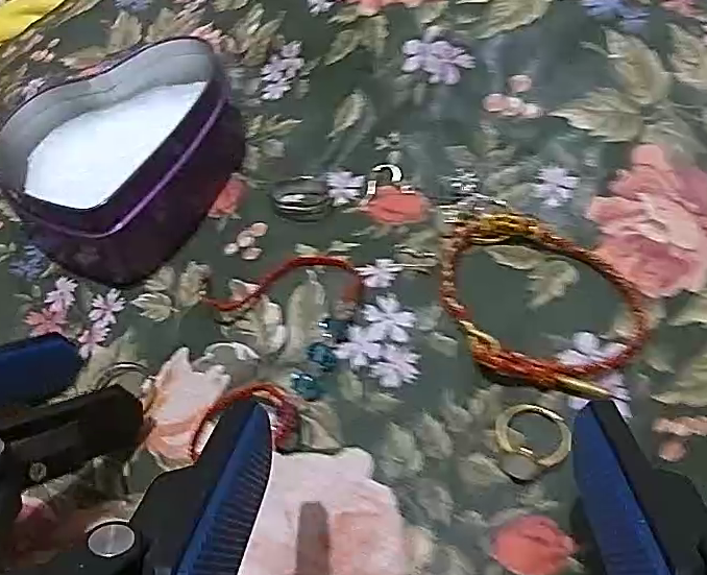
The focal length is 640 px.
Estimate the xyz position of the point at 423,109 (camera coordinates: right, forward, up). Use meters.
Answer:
(0.025, 0.229, 0.065)

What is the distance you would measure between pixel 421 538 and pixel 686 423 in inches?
2.82

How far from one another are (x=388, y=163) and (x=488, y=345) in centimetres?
8.7

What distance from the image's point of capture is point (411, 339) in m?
0.18

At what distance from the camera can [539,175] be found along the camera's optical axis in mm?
210

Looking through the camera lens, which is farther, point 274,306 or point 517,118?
point 517,118

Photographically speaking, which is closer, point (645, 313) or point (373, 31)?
point (645, 313)

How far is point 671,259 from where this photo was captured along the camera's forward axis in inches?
7.16

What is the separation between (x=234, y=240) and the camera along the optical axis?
216mm

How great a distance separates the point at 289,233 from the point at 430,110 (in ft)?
0.23

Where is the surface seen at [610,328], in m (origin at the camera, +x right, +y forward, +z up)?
(0.073, 0.175, -0.012)

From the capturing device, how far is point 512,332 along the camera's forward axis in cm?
17.9

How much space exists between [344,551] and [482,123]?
0.15m

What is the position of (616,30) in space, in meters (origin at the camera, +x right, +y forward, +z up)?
(0.099, 0.216, 0.097)

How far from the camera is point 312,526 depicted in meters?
0.15

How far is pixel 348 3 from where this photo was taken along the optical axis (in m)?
0.26

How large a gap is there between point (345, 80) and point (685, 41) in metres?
0.14

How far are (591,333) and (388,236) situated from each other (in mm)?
74

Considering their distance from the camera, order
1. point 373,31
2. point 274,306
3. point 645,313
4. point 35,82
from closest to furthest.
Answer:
point 645,313 → point 274,306 → point 373,31 → point 35,82

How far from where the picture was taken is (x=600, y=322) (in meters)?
0.18

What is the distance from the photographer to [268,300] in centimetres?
19.7

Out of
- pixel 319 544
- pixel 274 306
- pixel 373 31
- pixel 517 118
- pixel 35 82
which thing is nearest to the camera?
pixel 319 544
